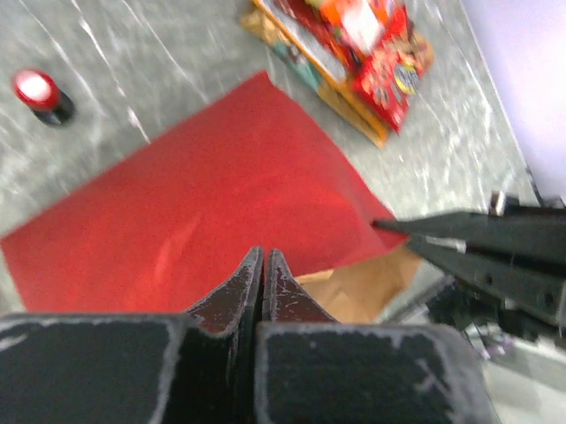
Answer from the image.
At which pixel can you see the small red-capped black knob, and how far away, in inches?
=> (38, 93), 12.9 in
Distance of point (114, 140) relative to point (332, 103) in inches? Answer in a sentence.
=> The Euclidean distance from point (332, 103) to point (114, 140) measures 11.9 in.
